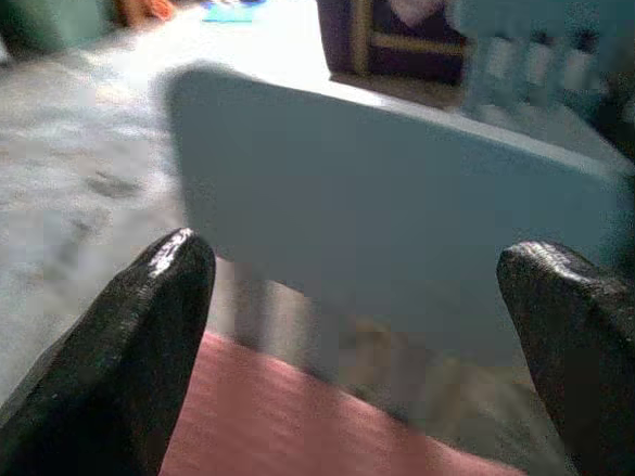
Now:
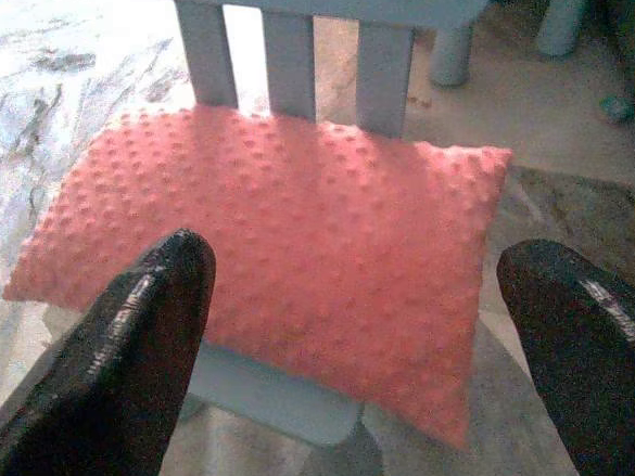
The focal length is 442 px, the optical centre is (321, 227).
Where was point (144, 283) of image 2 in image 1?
on the gripper
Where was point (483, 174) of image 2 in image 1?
out of view
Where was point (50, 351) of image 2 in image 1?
on the gripper
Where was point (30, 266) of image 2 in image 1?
out of view
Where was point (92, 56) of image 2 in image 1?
[140, 187]
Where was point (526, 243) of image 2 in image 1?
on the gripper
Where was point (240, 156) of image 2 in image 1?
[261, 439]
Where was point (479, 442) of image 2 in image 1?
out of view
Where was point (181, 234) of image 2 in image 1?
on the gripper
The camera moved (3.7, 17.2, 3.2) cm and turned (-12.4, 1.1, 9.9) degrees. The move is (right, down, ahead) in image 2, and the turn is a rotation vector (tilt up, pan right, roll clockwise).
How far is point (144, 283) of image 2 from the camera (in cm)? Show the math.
Same point in image 1: it moves with the camera, so can't triangulate
Estimated depth ≈ 7.1 cm
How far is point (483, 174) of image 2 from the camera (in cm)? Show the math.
Same point in image 1: out of view, so can't triangulate
Estimated depth ≈ 37.3 cm
